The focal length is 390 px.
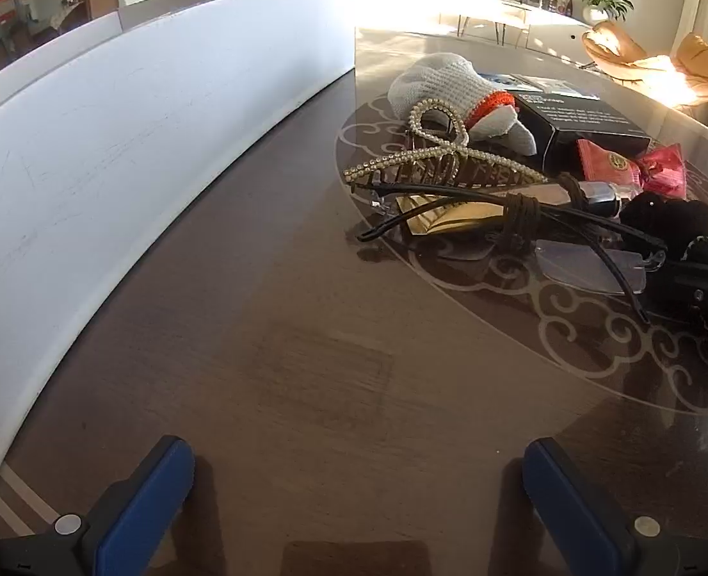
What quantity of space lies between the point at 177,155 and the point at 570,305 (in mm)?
195

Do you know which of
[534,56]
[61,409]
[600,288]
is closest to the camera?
[61,409]

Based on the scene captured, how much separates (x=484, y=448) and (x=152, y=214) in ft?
0.58

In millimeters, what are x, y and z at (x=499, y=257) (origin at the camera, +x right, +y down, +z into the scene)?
(63, -14, 163)

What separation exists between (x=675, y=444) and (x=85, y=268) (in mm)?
247

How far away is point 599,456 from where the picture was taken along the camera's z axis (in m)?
0.10

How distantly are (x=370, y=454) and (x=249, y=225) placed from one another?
0.12 m

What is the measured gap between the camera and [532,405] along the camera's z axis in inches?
4.61

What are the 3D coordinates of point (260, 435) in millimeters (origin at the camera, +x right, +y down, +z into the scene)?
(-30, 46, 114)

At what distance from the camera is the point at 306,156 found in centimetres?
22.4

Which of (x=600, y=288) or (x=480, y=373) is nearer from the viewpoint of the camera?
(x=480, y=373)

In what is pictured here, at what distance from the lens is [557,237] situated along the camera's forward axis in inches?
6.13

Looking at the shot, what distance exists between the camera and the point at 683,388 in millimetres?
116

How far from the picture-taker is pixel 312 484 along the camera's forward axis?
0.10 m

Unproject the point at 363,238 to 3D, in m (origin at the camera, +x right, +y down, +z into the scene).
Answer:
(0.004, -0.021, 0.168)

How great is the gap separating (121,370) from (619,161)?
27.5cm

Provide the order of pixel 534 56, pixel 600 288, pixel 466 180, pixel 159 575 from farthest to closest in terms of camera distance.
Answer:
pixel 534 56, pixel 466 180, pixel 600 288, pixel 159 575

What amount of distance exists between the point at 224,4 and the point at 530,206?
18.2 cm

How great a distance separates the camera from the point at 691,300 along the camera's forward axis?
0.13m

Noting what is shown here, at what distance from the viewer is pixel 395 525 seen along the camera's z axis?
9.5 cm

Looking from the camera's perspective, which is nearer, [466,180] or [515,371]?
[515,371]

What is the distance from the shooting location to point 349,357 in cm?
13.4
